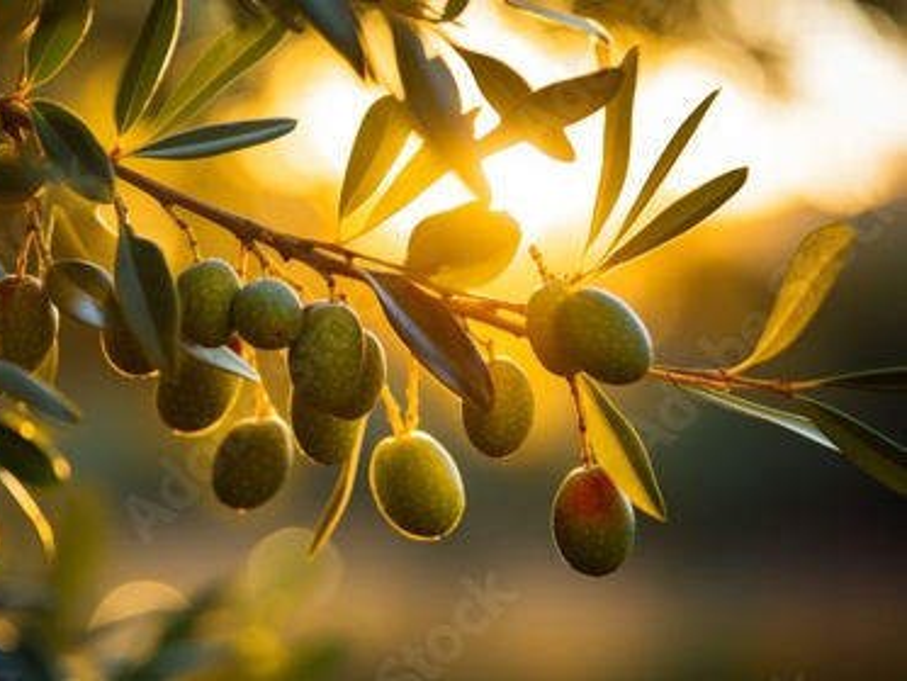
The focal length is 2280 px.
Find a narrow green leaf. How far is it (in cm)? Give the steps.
Location: (616, 147)
Edges: (589, 246), (633, 49)
Size in pixels = √((633 − 589)² + (246 − 49)²) = 202 px
Physical size ≈ 4.1 cm
Distance from the camera = focal length × physical size / size in pixels = 2280 × 4.1 / 202 = 46.3 cm
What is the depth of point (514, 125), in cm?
41.0
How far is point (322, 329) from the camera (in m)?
0.44
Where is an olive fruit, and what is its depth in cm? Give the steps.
Location: (592, 521)
Edges: (582, 468), (601, 575)
Size in pixels = √((601 − 582)² + (575 − 468)²) = 109 px
Physical size ≈ 2.2 cm
Distance from the camera = focal length × physical size / size in pixels = 2280 × 2.2 / 109 = 46.0 cm
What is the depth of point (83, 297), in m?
0.44
